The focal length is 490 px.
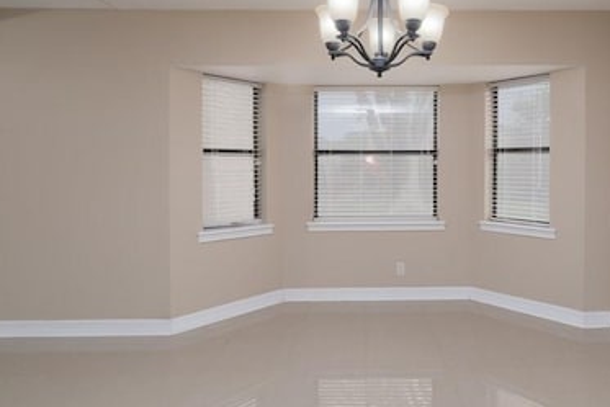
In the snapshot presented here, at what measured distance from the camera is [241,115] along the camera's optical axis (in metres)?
4.35

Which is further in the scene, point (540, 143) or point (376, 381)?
point (540, 143)

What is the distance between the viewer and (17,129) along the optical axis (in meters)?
4.00

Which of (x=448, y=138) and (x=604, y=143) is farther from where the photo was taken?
(x=448, y=138)

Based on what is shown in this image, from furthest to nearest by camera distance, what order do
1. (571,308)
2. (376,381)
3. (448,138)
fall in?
(448,138)
(571,308)
(376,381)

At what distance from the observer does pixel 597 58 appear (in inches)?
134

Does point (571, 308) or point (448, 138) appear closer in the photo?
point (571, 308)

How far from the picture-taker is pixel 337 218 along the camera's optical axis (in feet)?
14.8

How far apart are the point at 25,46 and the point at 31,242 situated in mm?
1470

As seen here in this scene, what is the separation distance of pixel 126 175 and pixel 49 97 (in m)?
0.81

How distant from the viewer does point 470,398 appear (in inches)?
107

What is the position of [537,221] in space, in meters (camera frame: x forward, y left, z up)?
(3.87, -1.94, -0.15)

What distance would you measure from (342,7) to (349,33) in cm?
14

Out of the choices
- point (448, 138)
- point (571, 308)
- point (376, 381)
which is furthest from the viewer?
point (448, 138)

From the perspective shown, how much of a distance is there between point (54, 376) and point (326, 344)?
67.5 inches

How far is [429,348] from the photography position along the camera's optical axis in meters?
3.43

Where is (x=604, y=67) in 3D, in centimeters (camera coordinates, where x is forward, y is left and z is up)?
(339, -229, 104)

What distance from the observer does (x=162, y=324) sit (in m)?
3.97

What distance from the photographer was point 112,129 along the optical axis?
392 centimetres

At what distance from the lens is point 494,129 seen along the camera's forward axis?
414cm

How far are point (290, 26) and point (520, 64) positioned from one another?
1791 millimetres

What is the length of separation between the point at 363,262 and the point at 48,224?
250 centimetres

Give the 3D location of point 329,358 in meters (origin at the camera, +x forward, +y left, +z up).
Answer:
(3.38, -0.19, -1.03)
